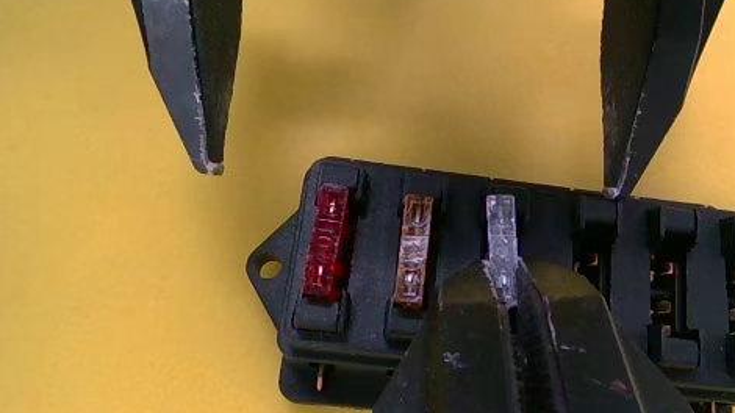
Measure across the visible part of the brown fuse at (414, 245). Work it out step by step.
True size ≈ 2.2 cm
Endpoints: (407, 308), (420, 194)
Size in pixels = √((420 − 407)² + (308 − 194)²) = 115 px
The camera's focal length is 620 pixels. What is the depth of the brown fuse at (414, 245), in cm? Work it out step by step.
Distance from the camera = focal length × true size ÷ size in pixels = 620 × 2.2 ÷ 115 = 11.9 cm
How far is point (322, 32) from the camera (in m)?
0.15
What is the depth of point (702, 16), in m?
0.10
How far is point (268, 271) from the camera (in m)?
0.13
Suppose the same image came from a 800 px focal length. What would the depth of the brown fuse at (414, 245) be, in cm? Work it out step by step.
Distance from the camera = focal length × true size ÷ size in pixels = 800 × 2.2 ÷ 115 = 15.3 cm
